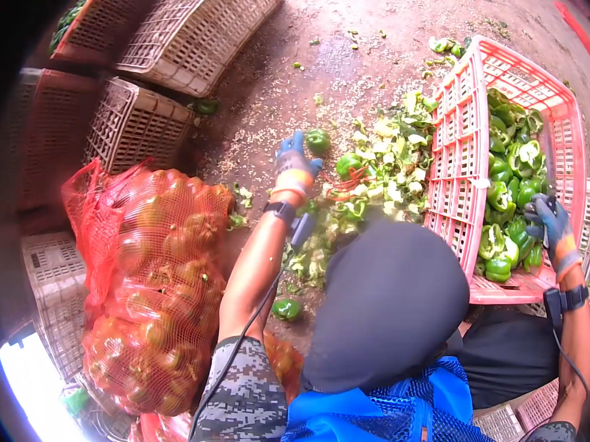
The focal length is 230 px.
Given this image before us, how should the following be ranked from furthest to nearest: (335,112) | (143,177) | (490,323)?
(335,112) → (143,177) → (490,323)

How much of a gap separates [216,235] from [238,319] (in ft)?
0.98

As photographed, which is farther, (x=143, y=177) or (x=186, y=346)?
(x=143, y=177)

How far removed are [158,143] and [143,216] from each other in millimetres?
298

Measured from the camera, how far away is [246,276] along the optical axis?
1.120 feet

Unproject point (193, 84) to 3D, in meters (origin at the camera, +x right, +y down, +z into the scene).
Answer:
(-0.331, -0.429, 0.566)

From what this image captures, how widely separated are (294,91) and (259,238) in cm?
45.5

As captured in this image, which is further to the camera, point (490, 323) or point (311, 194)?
point (311, 194)

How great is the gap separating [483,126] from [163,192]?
653 millimetres

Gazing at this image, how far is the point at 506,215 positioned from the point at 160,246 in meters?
0.74

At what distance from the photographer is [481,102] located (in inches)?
9.19

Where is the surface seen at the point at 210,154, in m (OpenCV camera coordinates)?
(-0.271, -0.213, 0.671)

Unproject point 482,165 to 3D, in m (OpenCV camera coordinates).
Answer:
(0.280, -0.093, 0.250)

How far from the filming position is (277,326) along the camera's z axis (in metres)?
0.70

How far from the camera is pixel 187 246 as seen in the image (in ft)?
1.58

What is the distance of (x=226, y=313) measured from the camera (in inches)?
12.66

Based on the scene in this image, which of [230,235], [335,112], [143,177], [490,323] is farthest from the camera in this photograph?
[230,235]

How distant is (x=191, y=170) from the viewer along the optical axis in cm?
69.3

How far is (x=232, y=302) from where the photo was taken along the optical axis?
0.33m

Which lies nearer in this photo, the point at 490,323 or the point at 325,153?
the point at 490,323

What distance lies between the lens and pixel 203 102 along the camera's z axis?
0.64 m

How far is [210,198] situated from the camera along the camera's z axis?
0.57 metres

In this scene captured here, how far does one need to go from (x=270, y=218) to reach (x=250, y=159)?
0.31 meters
